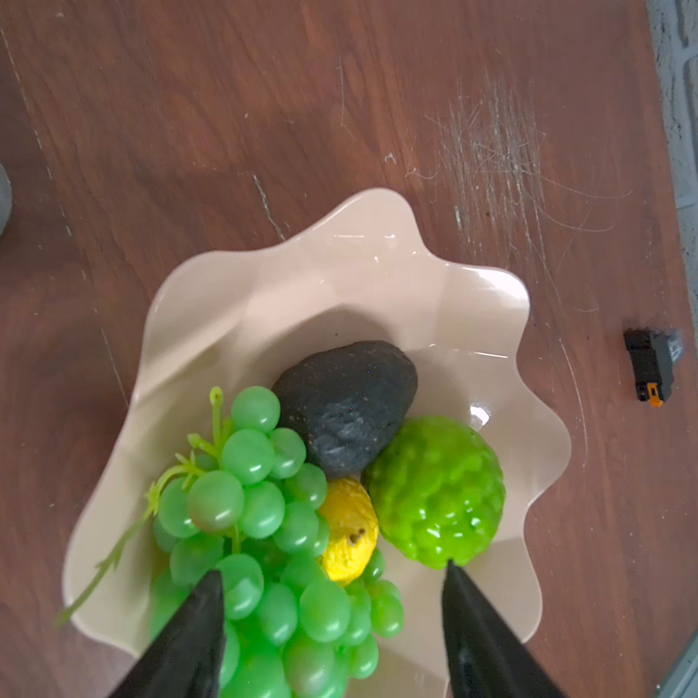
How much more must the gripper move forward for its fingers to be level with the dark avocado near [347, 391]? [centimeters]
9.5 cm in the pointing direction.
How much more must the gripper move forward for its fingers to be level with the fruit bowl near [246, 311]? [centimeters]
11.3 cm in the pointing direction.
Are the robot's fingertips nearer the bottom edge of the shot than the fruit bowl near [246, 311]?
Yes.
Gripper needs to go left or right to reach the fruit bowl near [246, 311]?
I'd say left.
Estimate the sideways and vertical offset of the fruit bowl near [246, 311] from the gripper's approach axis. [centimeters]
Move 4.1 cm to the left and 2.4 cm up.
